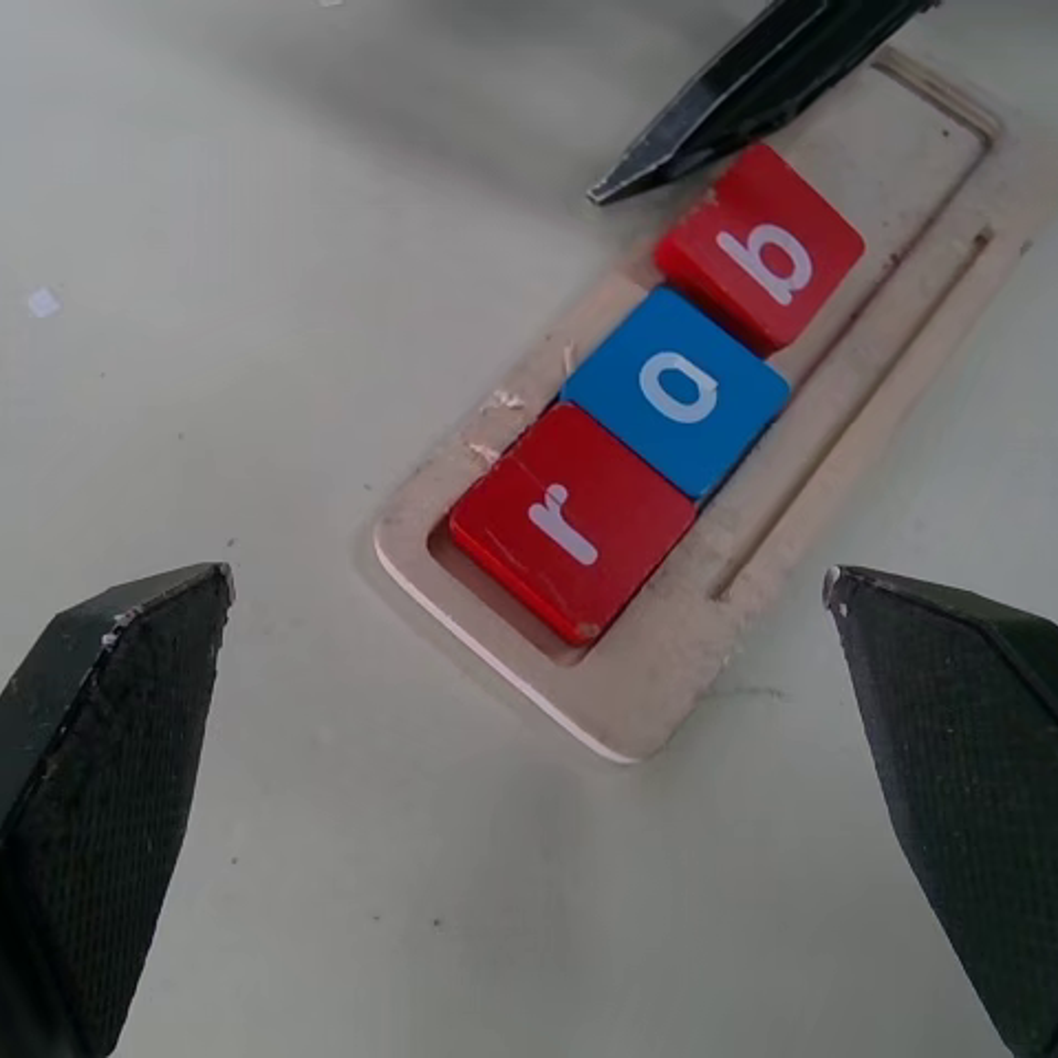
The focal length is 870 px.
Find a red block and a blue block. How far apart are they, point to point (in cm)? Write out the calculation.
Red block: pixel (763, 252), depth ≈ 16.3 cm
Blue block: pixel (675, 386), depth ≈ 15.4 cm
Difference across the image ≈ 3.4 cm
Depth difference = 16.3 − 15.4 = 0.9 cm
Straight-line distance = √(difference across the image² + depth difference²) = √(3.4² + 0.9²) = 3.5 cm
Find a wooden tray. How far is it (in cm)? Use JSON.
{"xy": [948, 181], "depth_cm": 18.0}
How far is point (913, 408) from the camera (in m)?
0.165
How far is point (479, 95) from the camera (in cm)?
18.0
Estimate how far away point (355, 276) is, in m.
0.163
